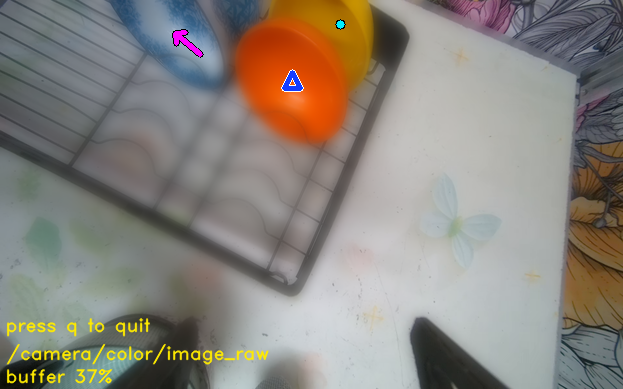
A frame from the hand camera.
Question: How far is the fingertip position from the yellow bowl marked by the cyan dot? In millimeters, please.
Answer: Estimated at 245 millimetres.

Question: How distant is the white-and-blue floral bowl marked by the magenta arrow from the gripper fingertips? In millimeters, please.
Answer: My estimate: 307 millimetres.

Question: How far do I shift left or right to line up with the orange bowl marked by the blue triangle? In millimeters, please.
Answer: 9 millimetres to the left, more or less.

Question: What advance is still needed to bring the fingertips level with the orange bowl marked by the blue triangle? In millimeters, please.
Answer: That'd be 192 millimetres.

